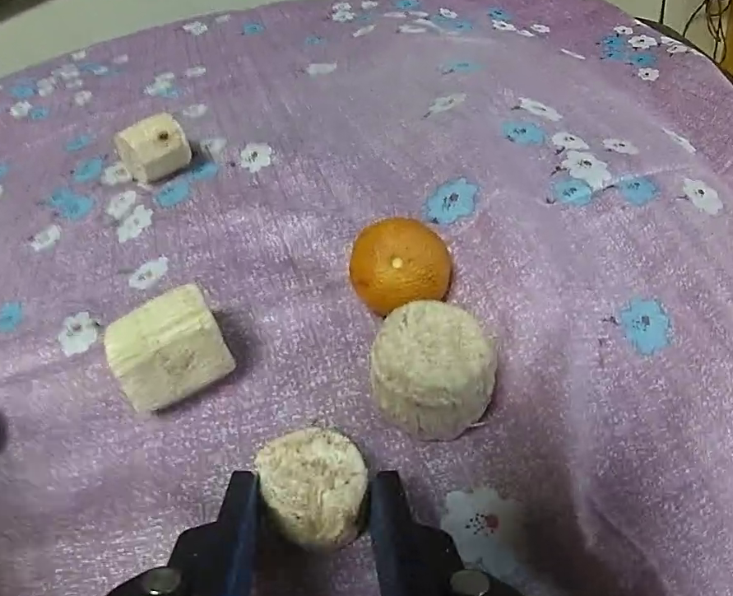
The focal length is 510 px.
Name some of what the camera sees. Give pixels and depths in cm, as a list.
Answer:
- cloth [605,329]: 14.9 cm
- small pale chunk [313,498]: 10.7 cm

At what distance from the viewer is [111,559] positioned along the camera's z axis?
10.8 cm

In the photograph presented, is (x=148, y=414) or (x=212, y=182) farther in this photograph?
(x=212, y=182)

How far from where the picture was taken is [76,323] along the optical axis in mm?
169

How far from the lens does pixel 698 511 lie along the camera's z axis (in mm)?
106

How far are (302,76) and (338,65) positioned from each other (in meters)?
0.027

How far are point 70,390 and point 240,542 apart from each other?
0.101 m

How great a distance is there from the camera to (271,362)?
0.152 m

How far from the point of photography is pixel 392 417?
0.129 metres

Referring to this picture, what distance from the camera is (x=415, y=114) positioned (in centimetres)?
25.2

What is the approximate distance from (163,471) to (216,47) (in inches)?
15.61

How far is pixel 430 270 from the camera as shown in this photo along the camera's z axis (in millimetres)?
148

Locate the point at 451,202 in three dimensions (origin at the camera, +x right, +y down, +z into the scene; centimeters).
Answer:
(3.3, -3.6, 19.0)

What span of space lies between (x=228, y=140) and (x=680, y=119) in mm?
273

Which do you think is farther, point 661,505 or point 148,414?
point 148,414

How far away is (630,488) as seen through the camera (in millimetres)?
114

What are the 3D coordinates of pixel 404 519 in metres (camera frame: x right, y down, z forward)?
(0.008, 0.042, 0.091)

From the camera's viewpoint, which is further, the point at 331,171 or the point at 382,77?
the point at 382,77
